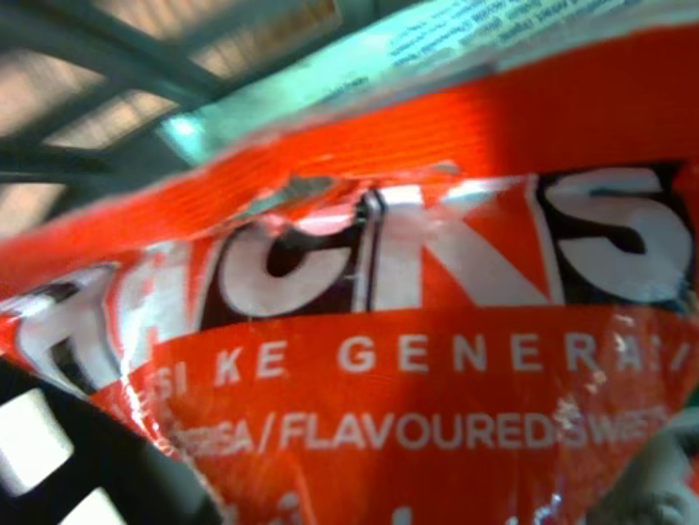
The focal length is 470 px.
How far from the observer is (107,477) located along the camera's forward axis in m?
0.123

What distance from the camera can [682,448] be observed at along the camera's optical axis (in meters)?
0.103

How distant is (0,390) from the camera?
109 millimetres

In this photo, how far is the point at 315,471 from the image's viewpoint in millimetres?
60

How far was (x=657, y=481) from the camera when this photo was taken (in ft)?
0.349

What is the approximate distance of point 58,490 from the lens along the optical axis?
11.3cm

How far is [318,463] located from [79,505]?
8.7 centimetres

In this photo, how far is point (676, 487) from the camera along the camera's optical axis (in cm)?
10.5

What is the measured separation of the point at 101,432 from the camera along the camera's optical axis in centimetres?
12.6

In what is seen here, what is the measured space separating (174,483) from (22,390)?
0.153ft

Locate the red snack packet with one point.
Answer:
(392, 293)

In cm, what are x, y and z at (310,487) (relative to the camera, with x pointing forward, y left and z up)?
(5.9, 0.5, -2.8)

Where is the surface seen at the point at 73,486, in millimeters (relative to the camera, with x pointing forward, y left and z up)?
(116, 64, -52)
